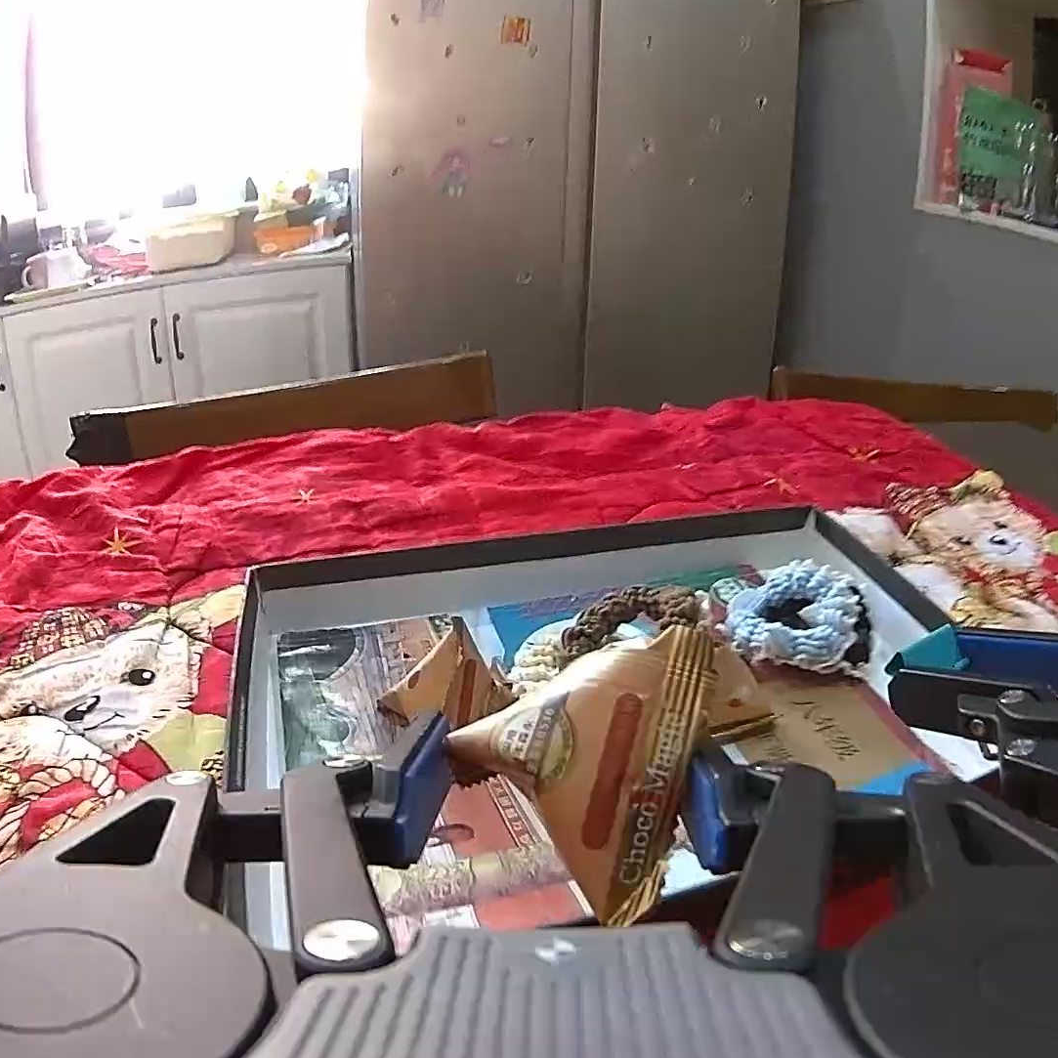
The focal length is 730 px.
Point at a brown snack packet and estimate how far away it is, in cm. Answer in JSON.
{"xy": [602, 743], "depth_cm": 12.9}
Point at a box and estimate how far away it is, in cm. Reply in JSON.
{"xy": [330, 633], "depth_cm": 33.8}
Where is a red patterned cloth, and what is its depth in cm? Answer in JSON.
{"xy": [26, 655], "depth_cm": 31.4}
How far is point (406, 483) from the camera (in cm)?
50.6
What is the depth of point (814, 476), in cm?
54.4
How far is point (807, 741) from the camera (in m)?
0.293
